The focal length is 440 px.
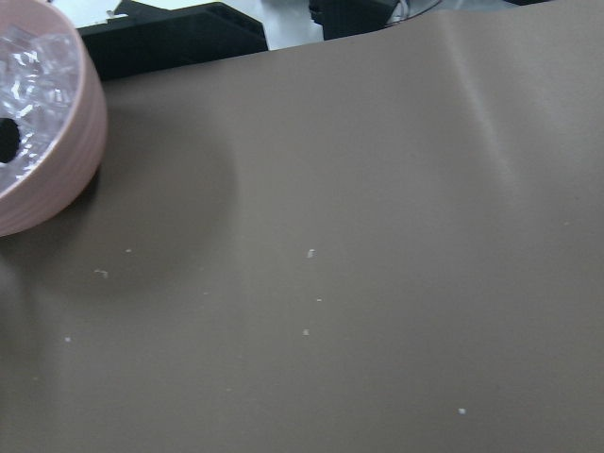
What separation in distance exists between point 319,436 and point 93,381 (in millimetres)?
168

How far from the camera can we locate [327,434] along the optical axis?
0.957 feet

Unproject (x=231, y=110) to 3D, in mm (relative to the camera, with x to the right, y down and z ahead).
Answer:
(-64, -107, 396)

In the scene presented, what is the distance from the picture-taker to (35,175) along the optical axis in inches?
11.13

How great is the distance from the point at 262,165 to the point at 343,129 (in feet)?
0.25

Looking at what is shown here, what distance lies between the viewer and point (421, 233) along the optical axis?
13.19 inches

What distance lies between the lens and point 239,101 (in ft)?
1.31

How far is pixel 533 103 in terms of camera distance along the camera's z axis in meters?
0.37

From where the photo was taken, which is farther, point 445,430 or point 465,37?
point 465,37

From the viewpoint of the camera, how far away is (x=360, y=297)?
1.057 ft

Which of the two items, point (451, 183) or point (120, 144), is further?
point (120, 144)

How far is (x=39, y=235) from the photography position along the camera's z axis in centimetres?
37.0

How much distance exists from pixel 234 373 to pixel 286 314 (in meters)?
0.06

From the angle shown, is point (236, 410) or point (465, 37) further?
point (465, 37)

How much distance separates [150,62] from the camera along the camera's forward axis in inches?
16.41

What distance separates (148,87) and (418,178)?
0.871 feet

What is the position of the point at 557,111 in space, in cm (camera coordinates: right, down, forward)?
(21.0, -9.7, 36.0)

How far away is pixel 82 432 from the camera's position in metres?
0.31

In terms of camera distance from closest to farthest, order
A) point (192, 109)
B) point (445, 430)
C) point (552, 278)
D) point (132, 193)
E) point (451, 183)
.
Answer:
point (445, 430)
point (552, 278)
point (451, 183)
point (132, 193)
point (192, 109)

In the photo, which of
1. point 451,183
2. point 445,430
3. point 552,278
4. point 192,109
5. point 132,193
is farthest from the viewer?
point 192,109

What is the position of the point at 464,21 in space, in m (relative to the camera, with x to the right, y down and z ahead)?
(0.150, -0.193, 0.406)

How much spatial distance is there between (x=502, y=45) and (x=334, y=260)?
24.9cm

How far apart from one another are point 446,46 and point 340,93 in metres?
0.11
